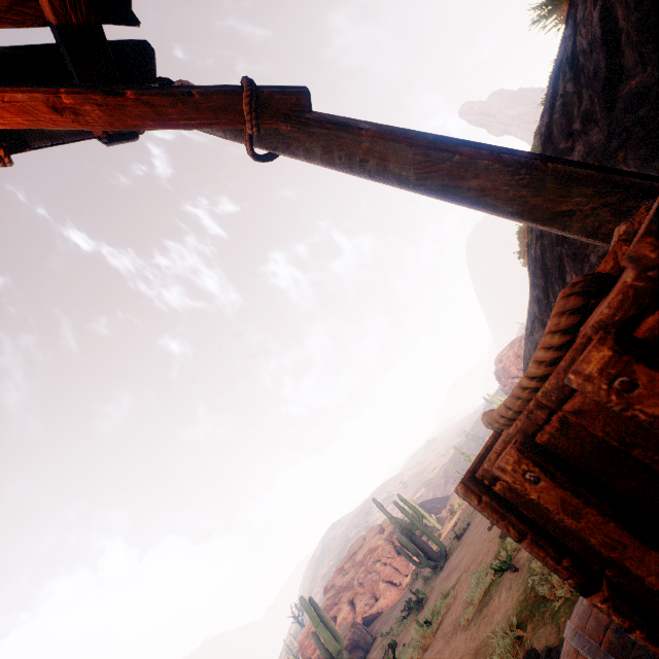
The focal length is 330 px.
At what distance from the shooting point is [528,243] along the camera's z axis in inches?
194

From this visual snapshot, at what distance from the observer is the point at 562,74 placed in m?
3.23

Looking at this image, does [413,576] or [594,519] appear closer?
[594,519]

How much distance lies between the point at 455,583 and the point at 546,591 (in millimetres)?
7052

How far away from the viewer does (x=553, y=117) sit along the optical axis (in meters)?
3.42

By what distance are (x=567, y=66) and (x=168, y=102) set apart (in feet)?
12.0

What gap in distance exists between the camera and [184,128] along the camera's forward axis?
78.1 inches

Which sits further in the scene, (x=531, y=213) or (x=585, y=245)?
(x=585, y=245)

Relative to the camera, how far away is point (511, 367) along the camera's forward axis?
113ft

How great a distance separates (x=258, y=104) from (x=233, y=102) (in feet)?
0.48

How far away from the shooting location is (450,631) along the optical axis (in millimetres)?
6840

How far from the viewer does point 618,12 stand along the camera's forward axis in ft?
8.12

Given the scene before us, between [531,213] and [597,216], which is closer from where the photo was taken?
[597,216]

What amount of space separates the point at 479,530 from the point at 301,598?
790 cm

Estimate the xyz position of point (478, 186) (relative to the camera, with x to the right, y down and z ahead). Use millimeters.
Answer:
(678, -650, 1502)

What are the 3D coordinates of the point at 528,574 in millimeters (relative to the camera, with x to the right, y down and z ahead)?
(3059, 3754, 5059)

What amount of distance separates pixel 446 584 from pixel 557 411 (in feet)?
43.5

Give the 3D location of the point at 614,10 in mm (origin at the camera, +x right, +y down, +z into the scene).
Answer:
(2165, -2424, 2506)

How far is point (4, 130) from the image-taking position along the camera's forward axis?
6.67 feet

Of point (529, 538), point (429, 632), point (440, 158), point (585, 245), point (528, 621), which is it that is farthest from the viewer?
point (429, 632)

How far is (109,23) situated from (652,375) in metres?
3.57

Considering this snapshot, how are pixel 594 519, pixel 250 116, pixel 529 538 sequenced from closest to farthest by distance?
pixel 594 519 < pixel 529 538 < pixel 250 116

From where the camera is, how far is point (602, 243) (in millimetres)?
1336
